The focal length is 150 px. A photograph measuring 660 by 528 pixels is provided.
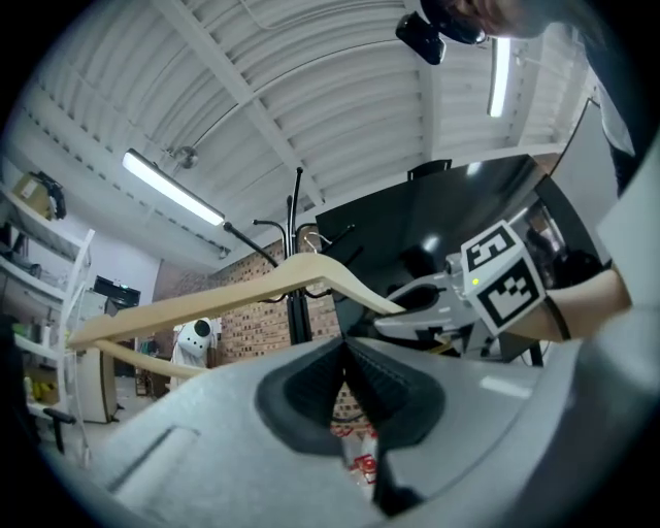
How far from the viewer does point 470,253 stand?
0.13 metres

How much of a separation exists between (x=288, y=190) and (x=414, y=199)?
1.59m

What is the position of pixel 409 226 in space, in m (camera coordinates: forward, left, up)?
(0.452, -0.232, 0.112)

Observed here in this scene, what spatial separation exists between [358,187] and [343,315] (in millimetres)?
1800

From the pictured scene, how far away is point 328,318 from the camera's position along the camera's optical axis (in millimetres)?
1247

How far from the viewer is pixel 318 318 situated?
1277 mm

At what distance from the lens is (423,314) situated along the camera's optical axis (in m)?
0.15

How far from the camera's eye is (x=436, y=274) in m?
0.19

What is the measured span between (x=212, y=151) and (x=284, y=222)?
1.21 metres

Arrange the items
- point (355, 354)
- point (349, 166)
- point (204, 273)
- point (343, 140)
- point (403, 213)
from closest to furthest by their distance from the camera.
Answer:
1. point (355, 354)
2. point (403, 213)
3. point (343, 140)
4. point (349, 166)
5. point (204, 273)

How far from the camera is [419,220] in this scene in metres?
0.45

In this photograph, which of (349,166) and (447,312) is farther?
(349,166)

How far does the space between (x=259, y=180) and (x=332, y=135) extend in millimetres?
906

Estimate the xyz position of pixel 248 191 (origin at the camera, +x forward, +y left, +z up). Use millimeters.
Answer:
(1577, 1015, 824)

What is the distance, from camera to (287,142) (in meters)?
1.19

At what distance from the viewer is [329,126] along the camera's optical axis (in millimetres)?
1156

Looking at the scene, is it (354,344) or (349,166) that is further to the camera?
(349,166)
